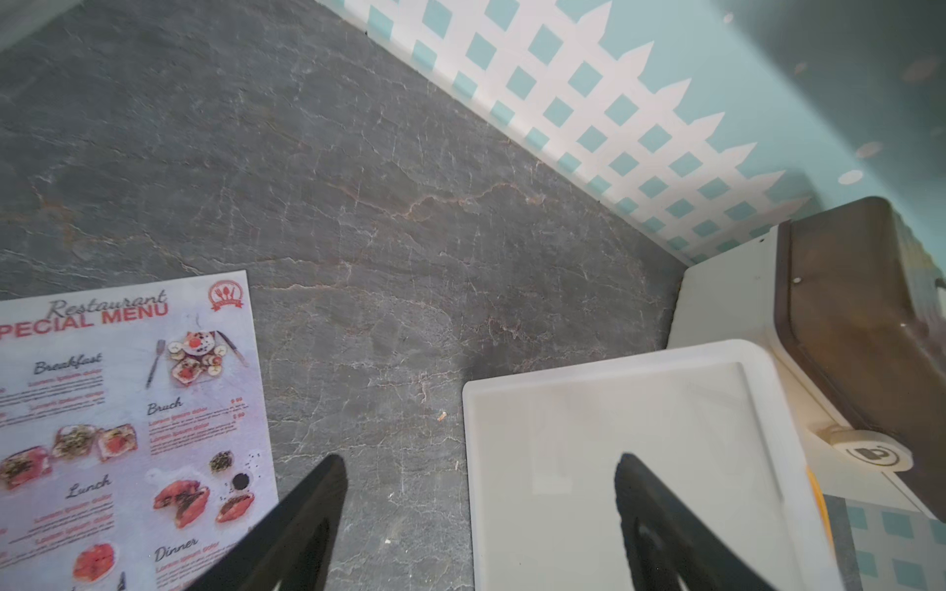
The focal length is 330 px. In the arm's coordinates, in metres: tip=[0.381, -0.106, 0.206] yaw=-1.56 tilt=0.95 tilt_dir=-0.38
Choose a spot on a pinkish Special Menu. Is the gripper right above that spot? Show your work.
Pinkish Special Menu: at (139, 481)
Spot straight below the gripper: (358, 446)
Gap right in the picture ~ -0.124 m
Gap up in the picture ~ -0.015 m
Picture right, in the arm's axes = (cos(yaw), sin(yaw)) = (cos(-1.56), sin(-1.56)) = (0.011, -1.000)
Picture up, in the arm's axes = (-sin(yaw), cos(yaw)) = (1.000, 0.011)
Move = gap right * picture right + gap up * picture up = -0.124 * (0.011, -1.000) + (-0.015) * (1.000, 0.011) = (-0.016, 0.124) m
Goal = tip + move = (0.381, -0.106) + (-0.016, 0.124) = (0.365, 0.018) m
Distance to move = sqrt((-0.016)**2 + 0.124**2) = 0.125 m
Lined up (within 0.02 m)? 0.125 >= 0.02, so no
